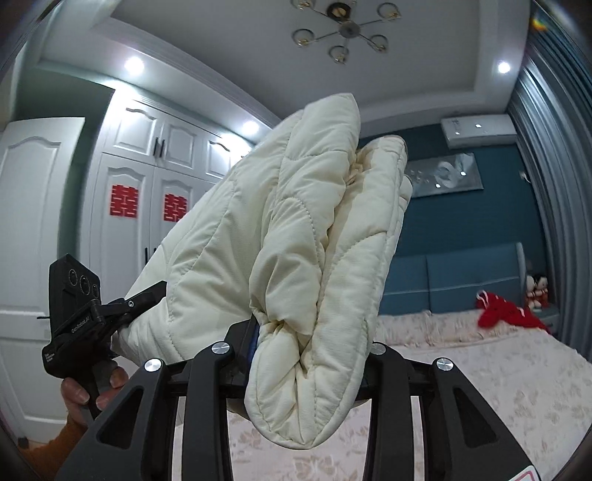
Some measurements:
Please determine how far apart the point at [322, 58] and the jacket at [311, 237] are. (Unit: centimeters) Answer in JSON.
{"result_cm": 198.4}
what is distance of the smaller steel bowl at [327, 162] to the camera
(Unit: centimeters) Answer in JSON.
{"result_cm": null}
